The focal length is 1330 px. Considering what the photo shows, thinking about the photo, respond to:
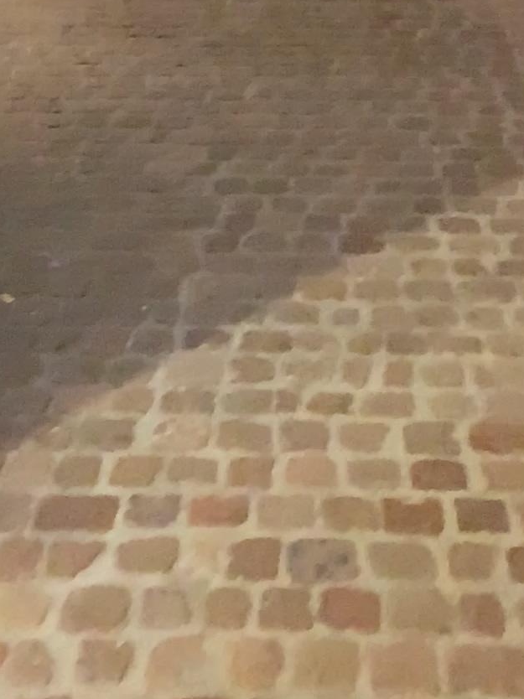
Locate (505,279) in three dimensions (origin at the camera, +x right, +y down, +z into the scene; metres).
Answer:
(0.52, -0.15, 2.84)

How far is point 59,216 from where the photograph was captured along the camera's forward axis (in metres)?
3.13

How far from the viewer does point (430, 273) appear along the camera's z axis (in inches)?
113

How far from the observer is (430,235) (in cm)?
303

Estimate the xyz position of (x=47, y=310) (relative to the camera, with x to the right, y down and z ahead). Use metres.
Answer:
(-0.44, -0.08, 2.75)

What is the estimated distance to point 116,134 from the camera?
3.57 m

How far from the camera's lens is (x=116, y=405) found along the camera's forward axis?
246cm

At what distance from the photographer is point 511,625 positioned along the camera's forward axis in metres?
1.95

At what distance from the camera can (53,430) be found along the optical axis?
94.3 inches

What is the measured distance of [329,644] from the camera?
1.92 m

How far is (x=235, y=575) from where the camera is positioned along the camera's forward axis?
206 centimetres

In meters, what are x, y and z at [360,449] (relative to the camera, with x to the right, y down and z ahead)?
(0.17, 0.17, 2.33)
